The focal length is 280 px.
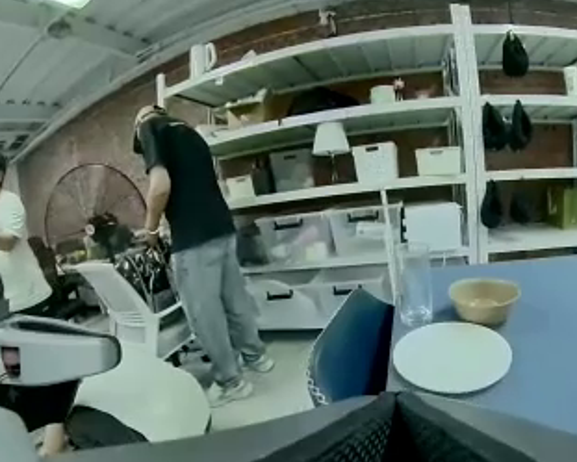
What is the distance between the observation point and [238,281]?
164.7cm

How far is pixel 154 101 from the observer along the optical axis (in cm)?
276.4

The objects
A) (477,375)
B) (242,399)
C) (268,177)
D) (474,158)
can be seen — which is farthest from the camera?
(268,177)

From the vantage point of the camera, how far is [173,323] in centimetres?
161.5

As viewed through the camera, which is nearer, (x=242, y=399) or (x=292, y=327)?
(x=242, y=399)

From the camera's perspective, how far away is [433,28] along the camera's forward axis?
122.1 cm

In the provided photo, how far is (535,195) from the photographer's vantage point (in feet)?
4.987

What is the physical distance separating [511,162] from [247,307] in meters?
2.111

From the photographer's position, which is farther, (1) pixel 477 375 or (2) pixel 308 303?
(2) pixel 308 303

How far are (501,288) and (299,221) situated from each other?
4.295 ft

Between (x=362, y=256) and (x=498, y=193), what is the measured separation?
0.847 m

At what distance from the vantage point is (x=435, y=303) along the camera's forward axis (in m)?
0.461

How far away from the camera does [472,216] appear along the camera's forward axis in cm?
128.8

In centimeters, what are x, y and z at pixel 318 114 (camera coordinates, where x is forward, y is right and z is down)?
(156.4, 13.9, -66.2)

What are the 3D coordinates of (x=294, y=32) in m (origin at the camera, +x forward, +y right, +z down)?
(2.196, -0.059, -1.657)

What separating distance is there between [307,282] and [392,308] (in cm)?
123.0

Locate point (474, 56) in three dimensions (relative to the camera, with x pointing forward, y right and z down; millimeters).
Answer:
(1157, 900, -984)

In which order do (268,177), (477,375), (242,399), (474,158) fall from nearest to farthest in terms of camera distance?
(477,375) < (474,158) < (242,399) < (268,177)

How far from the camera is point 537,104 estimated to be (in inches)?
41.43

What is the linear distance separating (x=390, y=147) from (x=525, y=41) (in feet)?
3.581

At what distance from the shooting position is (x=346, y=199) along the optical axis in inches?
83.53

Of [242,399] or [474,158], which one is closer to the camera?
[474,158]

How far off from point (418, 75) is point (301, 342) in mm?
2150
